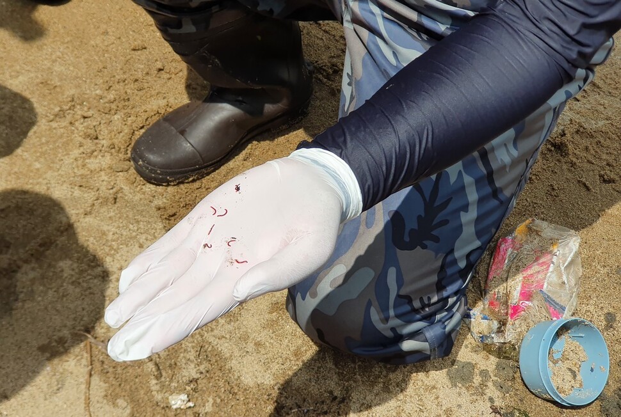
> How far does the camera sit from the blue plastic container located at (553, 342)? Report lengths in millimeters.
664
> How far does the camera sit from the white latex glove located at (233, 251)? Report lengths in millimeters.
500
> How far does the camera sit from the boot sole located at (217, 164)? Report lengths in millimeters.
785
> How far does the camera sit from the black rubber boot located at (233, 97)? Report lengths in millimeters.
778
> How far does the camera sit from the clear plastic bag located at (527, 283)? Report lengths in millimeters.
707
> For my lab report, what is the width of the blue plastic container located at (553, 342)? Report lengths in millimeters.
87
